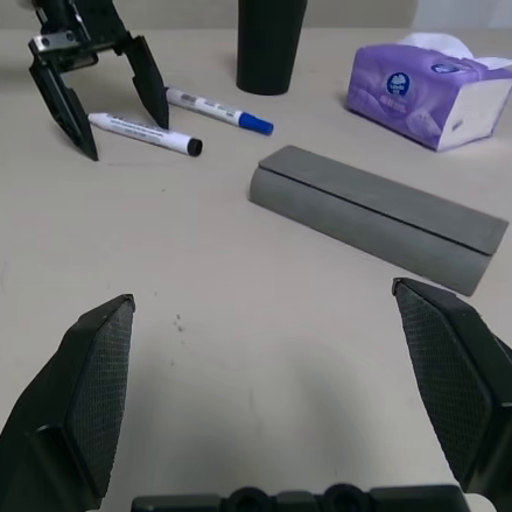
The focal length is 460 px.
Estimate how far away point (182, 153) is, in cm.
37.5
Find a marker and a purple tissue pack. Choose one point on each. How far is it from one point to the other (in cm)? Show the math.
Marker: pixel (208, 107), depth ≈ 43.6 cm
Purple tissue pack: pixel (439, 99), depth ≈ 39.6 cm
Difference across the image ≈ 20.3 cm
Depth difference = 43.6 - 39.6 = 4.0 cm
Total distance = √(difference across the image² + depth difference²) = √(20.3² + 4.0²) = 20.7 cm
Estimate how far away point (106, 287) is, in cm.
24.0
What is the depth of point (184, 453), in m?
0.169
